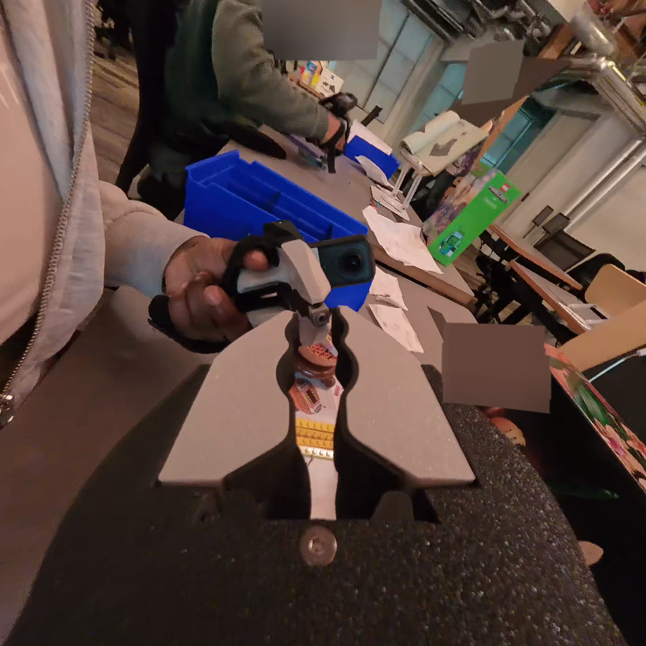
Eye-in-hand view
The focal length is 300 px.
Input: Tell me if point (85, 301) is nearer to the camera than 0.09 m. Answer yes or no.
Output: No
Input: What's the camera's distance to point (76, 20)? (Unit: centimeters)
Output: About 15.8 cm.
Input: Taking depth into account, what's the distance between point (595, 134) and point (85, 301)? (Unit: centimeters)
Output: That's roughly 675.4 cm.
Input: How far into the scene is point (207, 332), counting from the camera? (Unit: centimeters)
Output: Its depth is about 21.4 cm.
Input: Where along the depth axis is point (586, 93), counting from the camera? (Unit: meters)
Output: That's 4.701 m.
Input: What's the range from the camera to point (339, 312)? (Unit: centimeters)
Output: Somewhere near 12.1 cm.
